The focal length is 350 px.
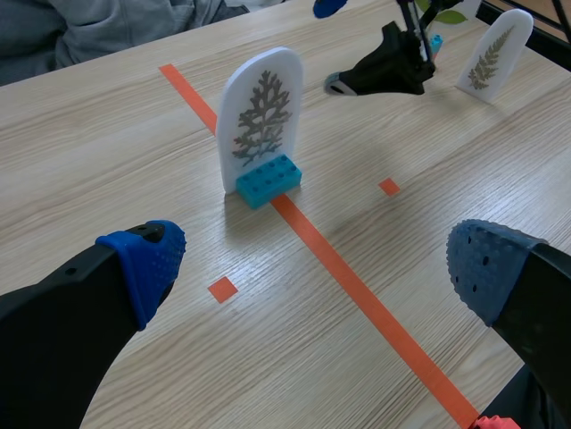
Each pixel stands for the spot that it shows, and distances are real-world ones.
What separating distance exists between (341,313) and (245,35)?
452mm

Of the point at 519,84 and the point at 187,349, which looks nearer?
the point at 187,349

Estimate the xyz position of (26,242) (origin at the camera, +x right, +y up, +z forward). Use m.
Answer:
(-0.250, -0.020, 0.331)

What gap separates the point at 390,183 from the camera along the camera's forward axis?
1.316 feet

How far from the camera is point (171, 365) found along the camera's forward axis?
0.281m

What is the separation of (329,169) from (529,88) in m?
0.363

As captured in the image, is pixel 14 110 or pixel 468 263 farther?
pixel 14 110

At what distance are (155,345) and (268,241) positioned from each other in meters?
0.136

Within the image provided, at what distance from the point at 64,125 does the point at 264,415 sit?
0.391 metres

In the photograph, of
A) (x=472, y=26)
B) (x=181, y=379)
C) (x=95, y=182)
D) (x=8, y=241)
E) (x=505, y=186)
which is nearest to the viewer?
(x=181, y=379)

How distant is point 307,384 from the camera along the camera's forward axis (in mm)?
280

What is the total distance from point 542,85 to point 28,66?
0.916m

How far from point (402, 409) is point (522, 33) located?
0.450m

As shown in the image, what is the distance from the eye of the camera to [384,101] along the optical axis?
48.1 cm

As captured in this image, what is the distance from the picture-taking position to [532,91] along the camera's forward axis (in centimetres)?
51.7

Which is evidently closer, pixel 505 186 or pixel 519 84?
pixel 505 186

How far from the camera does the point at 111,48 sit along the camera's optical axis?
63.3cm

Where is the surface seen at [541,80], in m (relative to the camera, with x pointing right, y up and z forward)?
(0.388, 0.216, 0.532)

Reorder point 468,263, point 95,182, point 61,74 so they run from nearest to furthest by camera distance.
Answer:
point 468,263, point 95,182, point 61,74

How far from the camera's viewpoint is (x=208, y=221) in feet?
1.171

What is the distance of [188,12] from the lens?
652 millimetres

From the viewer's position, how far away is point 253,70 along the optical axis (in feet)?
0.879

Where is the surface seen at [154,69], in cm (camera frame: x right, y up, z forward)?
(-18.5, 21.1, 48.3)
